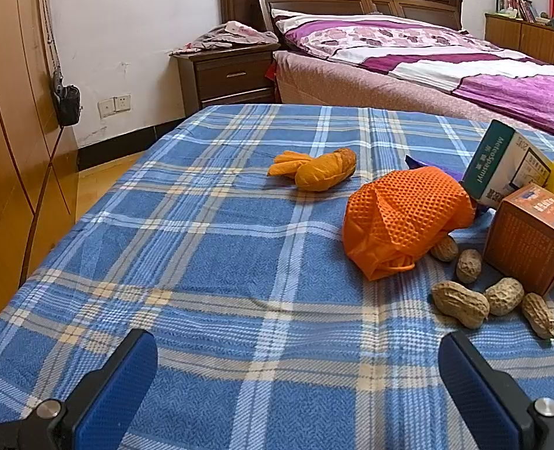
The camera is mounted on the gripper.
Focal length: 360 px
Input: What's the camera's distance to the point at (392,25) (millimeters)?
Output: Looks like 1881 millimeters.
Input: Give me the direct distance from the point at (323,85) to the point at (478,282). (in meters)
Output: About 1.339 meters.
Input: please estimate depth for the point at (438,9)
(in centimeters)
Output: 226.0 centimeters or so.
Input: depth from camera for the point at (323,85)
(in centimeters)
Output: I'd estimate 137.5 centimeters.
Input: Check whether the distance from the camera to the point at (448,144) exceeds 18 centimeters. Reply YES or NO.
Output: YES
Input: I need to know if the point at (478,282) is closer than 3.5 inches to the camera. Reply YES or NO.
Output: NO
